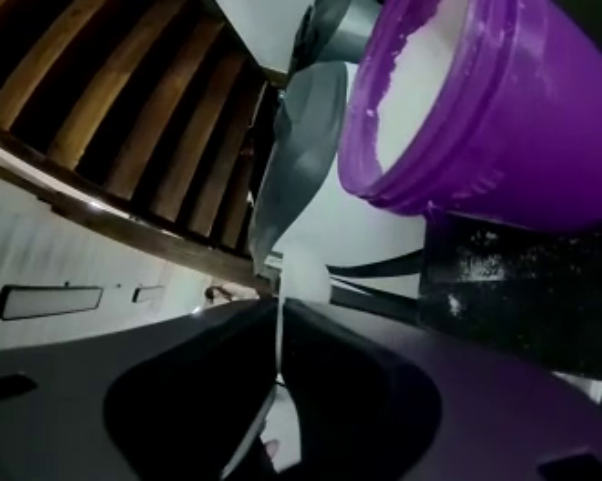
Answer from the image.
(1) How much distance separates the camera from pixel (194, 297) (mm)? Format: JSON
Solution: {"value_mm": 4506}
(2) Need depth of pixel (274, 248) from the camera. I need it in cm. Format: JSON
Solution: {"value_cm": 63.6}
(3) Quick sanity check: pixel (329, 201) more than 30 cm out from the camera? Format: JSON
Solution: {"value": true}
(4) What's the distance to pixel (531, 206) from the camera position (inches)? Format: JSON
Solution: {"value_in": 4.7}
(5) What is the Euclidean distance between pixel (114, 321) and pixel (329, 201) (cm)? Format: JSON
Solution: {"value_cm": 357.5}
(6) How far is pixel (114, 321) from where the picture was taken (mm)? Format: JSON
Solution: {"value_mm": 3002}
